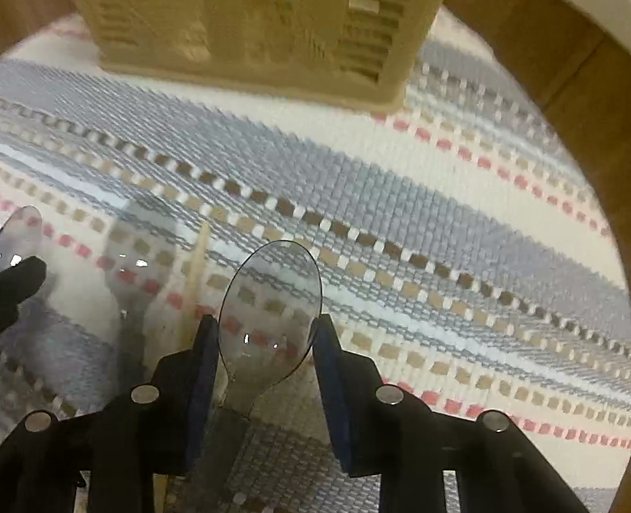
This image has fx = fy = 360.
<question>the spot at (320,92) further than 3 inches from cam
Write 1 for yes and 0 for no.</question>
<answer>1</answer>
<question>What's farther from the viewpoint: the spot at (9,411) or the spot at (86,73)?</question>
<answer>spot at (86,73)</answer>
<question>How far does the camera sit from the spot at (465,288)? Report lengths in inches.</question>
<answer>6</answer>
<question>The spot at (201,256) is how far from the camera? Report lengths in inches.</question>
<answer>6</answer>
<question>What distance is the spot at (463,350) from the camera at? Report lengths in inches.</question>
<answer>6</answer>
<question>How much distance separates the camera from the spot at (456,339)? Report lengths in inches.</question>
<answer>6</answer>
